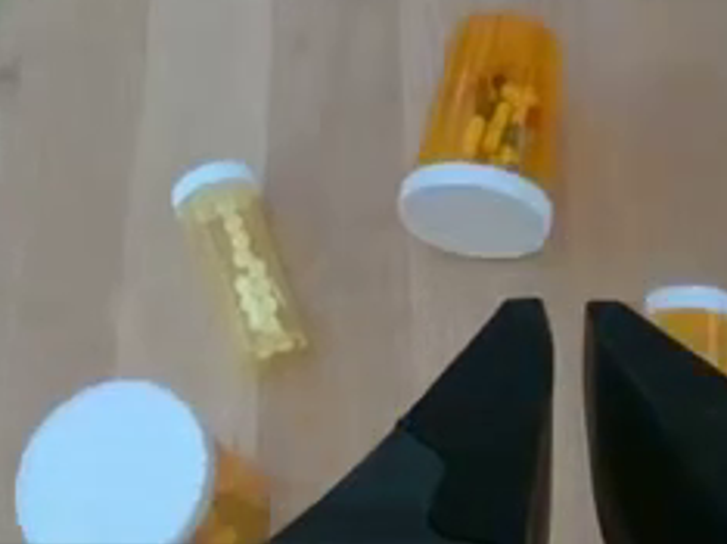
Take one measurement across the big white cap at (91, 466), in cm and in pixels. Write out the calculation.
True span ≈ 4.5 cm
Edges: (20, 466), (212, 466)
Span in pixels = 212 − 20 = 192 px
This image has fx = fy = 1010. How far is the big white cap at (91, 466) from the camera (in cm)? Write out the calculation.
Distance from the camera = focal length × true span / span in pixels = 1010 × 4.5 / 192 = 23.7 cm
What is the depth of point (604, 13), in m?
0.355
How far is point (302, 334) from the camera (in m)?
0.306
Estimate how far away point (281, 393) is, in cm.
30.1
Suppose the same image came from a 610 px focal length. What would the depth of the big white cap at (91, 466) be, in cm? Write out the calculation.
Distance from the camera = focal length × true span / span in pixels = 610 × 4.5 / 192 = 14.3 cm
